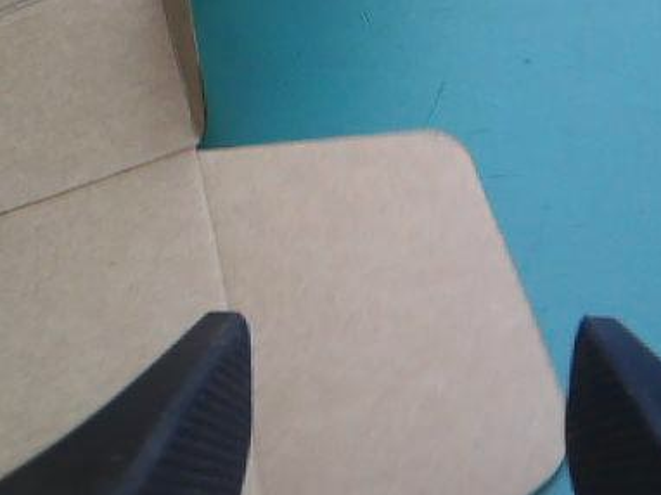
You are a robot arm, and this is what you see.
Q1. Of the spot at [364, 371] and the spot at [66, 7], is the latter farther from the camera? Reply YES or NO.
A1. YES.

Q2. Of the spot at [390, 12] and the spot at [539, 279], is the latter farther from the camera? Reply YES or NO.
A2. NO.

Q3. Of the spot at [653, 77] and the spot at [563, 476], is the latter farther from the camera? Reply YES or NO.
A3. NO.

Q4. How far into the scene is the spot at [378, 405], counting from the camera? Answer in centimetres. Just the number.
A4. 27.6

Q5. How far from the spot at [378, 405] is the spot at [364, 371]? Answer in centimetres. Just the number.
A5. 1.2

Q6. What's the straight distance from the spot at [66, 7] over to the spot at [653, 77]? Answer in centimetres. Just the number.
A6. 25.6

